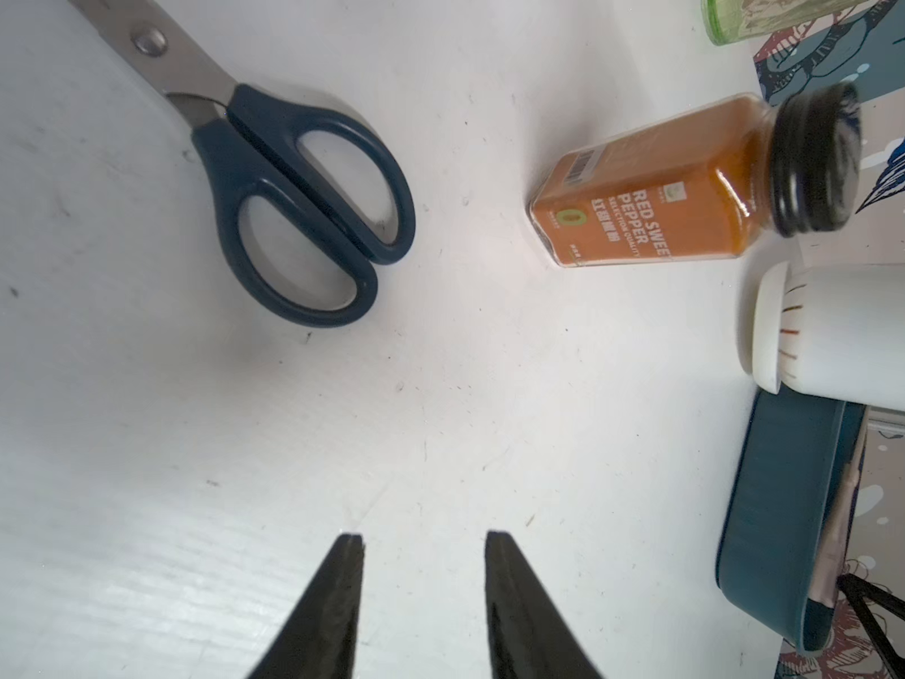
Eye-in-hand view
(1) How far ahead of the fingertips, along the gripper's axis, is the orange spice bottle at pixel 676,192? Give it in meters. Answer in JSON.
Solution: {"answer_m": 0.081}
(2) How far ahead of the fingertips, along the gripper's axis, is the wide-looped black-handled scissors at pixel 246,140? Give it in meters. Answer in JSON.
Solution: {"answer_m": 0.067}
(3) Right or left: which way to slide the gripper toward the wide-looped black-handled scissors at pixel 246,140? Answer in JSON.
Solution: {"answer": "left"}
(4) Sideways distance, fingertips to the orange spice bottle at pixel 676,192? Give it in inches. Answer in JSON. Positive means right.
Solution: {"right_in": 3.5}
